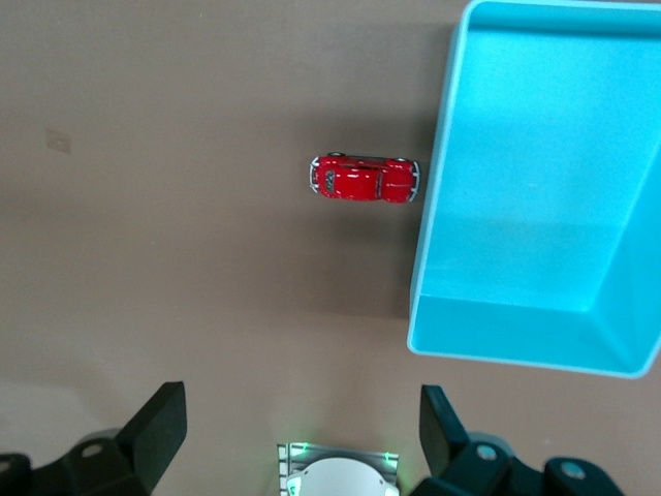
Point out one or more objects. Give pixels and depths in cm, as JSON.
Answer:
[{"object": "blue box", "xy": [537, 186], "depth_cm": 43.1}]

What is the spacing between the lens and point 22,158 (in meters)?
0.477

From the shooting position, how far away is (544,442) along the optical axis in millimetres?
591

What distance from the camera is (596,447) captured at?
0.585 metres

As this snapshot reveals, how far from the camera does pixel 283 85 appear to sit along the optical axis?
1.354 ft

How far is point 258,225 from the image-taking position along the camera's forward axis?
48.4 cm

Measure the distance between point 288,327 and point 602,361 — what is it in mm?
367

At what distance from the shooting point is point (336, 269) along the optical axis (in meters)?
0.499

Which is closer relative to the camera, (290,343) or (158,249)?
(158,249)

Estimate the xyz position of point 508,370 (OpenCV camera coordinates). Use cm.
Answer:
(23.8, 16.4, 54.0)

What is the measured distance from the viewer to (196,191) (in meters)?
0.473

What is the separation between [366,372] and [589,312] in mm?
294

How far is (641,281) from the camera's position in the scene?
40.5 centimetres

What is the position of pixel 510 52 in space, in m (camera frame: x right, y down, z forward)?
(0.169, -0.188, 0.378)

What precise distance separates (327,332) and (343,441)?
214mm

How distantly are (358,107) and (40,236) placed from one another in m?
0.445

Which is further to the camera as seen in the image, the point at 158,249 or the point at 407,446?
the point at 407,446

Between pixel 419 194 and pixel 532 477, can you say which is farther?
pixel 419 194
